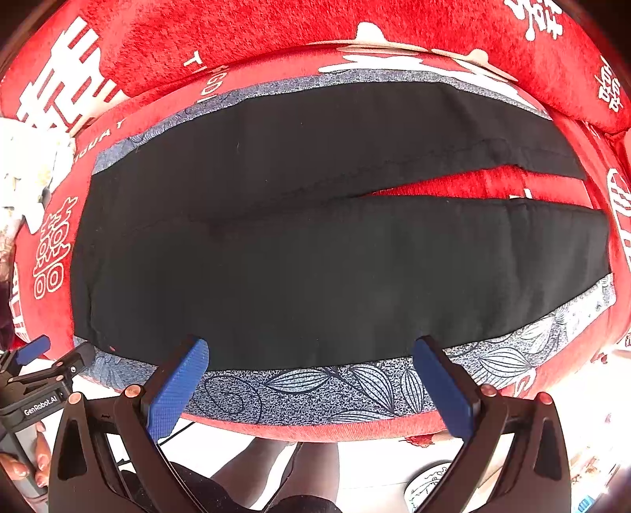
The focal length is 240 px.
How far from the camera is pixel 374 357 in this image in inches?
6.20

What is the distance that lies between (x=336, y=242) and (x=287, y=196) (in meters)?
0.055

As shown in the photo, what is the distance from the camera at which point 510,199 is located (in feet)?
0.516

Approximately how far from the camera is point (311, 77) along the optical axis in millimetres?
220

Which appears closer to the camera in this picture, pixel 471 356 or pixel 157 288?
pixel 471 356

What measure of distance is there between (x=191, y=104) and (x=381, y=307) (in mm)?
361

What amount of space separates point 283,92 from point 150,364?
0.314 metres

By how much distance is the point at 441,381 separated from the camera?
0.076 metres

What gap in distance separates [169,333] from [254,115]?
0.749 ft

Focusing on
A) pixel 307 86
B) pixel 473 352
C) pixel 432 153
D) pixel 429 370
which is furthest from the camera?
pixel 307 86

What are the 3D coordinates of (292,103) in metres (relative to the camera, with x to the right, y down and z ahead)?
(-0.019, -0.173, 0.212)

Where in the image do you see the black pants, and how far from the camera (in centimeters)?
[315, 257], 17.2 centimeters

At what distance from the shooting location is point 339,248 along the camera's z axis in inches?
6.69

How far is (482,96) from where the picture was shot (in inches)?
7.47

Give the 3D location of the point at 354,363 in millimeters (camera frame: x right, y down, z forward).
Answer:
(30, 66, 159)

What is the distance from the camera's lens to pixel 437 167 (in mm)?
177

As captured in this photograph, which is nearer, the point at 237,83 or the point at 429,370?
the point at 429,370

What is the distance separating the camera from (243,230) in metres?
0.184
